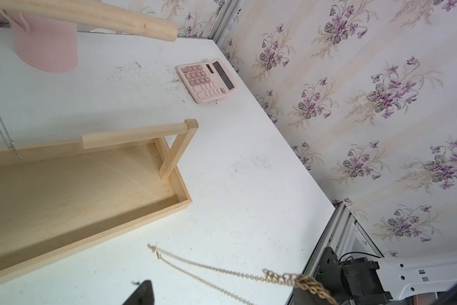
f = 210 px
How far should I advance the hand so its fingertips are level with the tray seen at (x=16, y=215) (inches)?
Roughly 6.1 inches.

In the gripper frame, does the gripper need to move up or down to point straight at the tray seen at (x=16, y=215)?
Down.

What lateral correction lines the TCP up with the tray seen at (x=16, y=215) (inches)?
10.8 inches left.

